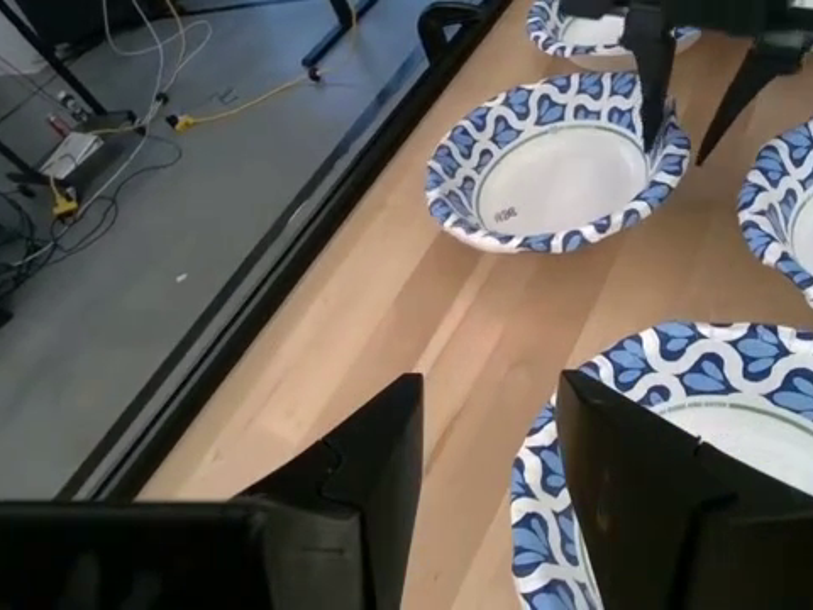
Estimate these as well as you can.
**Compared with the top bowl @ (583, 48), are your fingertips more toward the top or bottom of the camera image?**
The fingertips are nearer the bottom of the camera image than the top bowl @ (583, 48).

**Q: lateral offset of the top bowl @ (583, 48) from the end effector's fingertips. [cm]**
10.8 centimetres to the right, approximately.

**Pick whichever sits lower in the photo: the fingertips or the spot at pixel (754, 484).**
The spot at pixel (754, 484) is lower in the photo.

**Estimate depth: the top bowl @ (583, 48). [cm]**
43.8 centimetres from the camera.

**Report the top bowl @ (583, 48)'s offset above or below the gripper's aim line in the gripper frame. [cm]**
10.4 centimetres up in the wrist view.

